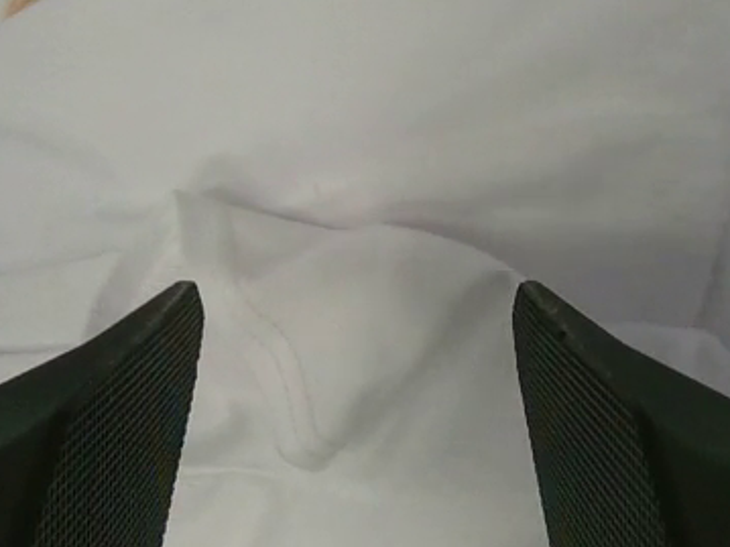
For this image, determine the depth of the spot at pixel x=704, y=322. 7 inches.
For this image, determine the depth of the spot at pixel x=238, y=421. 10 inches.
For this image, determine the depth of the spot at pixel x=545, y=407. 5 inches.
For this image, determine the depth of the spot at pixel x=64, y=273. 13 inches.
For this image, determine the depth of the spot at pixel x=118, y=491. 4 inches.
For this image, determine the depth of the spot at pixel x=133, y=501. 4 inches.
